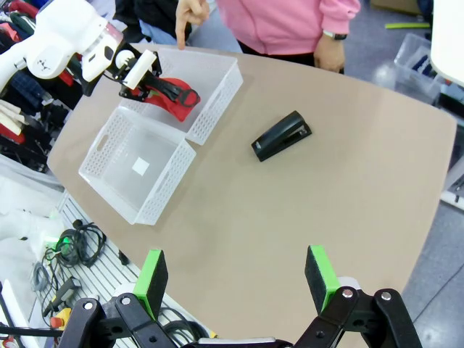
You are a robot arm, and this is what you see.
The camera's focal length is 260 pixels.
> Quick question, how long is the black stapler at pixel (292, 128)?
11.1 centimetres
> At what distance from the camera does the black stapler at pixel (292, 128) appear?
47.1 centimetres
